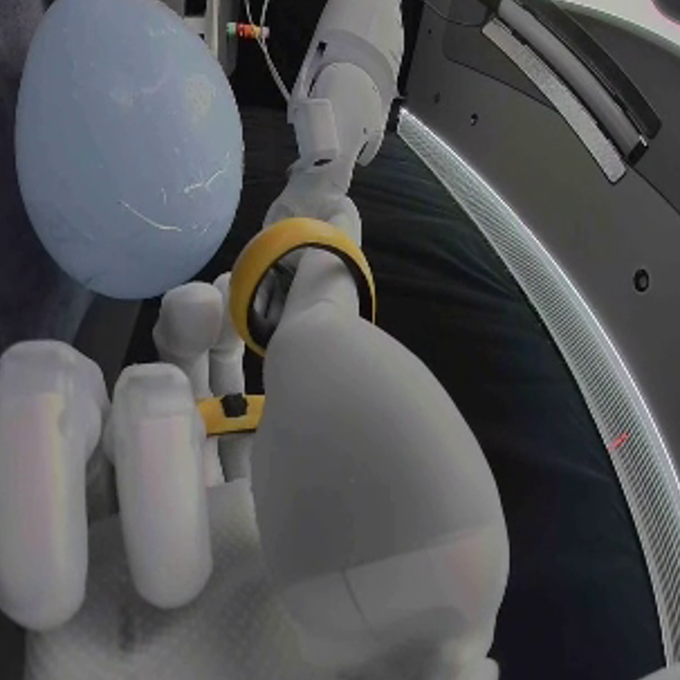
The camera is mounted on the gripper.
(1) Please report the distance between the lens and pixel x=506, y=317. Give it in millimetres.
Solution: Pixel x=506, y=317 sits about 1376 millimetres away.
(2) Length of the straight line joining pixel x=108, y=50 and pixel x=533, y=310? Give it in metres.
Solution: Just about 1.839 metres.
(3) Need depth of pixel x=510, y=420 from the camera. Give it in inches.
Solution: It's about 39.6 inches away.
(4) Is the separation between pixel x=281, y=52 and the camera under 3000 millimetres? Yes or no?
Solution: Yes.
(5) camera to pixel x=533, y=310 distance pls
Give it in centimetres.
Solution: Roughly 150.6 centimetres.
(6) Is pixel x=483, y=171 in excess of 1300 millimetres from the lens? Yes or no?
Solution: Yes.
